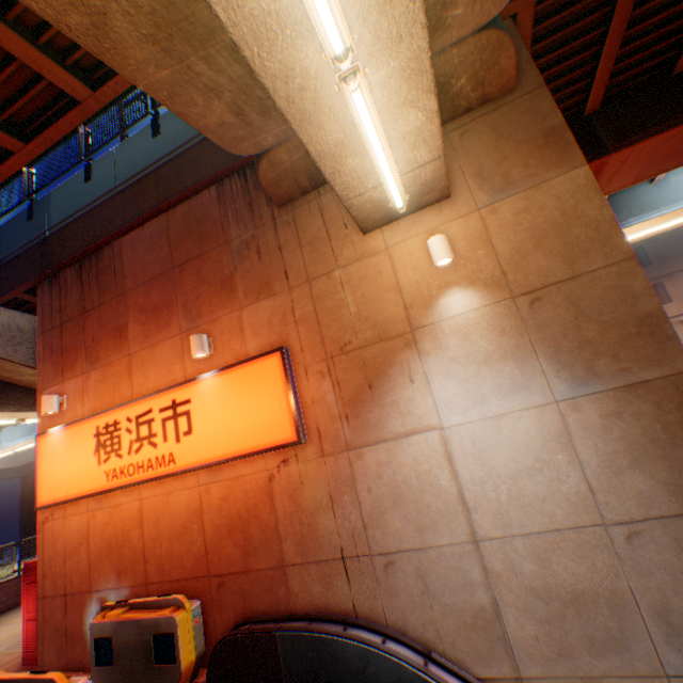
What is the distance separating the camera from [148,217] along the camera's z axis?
328 inches

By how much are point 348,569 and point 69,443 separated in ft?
21.7

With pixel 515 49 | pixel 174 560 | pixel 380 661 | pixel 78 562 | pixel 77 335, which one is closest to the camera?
pixel 380 661

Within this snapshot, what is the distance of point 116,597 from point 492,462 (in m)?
7.41

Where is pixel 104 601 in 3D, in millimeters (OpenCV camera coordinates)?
(-4628, 5065, 6656)

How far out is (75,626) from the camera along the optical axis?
6812 millimetres

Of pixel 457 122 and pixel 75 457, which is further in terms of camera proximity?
pixel 75 457

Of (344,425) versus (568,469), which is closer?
(568,469)

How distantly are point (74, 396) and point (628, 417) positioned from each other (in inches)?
413

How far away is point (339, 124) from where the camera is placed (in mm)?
3701

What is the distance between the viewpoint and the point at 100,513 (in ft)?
23.2

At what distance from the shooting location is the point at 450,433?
16.0ft

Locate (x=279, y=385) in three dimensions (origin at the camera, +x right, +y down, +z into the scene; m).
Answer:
(-1.06, 0.75, 5.81)

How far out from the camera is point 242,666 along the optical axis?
4898 mm

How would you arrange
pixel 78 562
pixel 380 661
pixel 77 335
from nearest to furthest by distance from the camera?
pixel 380 661 → pixel 78 562 → pixel 77 335

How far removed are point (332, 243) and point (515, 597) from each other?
19.0ft

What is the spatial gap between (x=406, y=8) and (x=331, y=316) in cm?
391

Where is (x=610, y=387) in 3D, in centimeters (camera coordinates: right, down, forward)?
(338, 58, 428)

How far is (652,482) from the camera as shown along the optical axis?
3988 mm

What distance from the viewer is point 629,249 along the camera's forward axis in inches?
175

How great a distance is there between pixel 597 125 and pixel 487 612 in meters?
10.3

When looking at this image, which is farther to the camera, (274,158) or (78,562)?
(78,562)

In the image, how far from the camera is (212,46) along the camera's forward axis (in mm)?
3646
